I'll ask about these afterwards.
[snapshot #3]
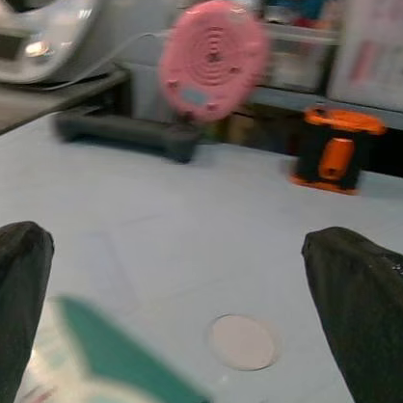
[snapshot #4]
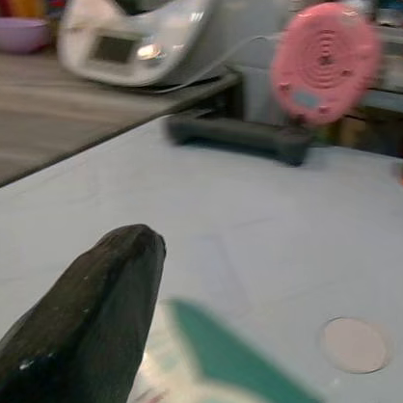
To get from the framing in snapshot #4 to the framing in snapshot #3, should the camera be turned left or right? Right
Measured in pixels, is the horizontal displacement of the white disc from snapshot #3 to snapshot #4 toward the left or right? Right
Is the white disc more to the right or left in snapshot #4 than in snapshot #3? Right
